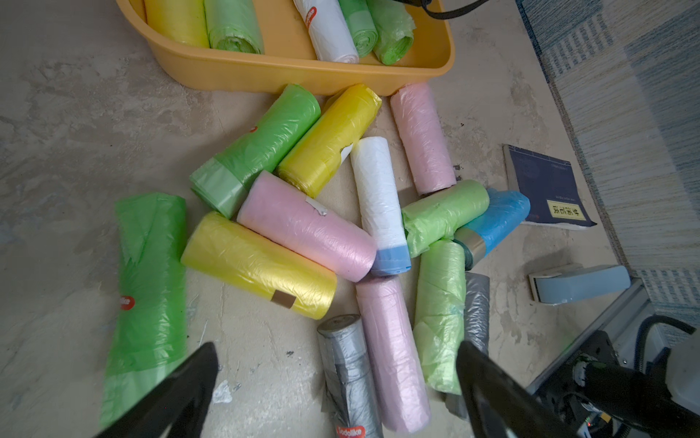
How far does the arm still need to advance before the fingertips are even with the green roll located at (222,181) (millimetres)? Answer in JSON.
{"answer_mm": 135}
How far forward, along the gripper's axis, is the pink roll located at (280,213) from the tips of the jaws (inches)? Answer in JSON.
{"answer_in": 5.0}
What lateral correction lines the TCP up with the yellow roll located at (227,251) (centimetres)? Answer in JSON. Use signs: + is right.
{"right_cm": -8.8}
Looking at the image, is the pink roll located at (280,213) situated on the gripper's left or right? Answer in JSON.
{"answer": "left"}
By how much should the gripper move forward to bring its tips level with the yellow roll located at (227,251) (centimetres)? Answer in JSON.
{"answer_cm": 9.8}
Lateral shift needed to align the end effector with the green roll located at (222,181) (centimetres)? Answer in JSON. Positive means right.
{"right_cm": -9.8}
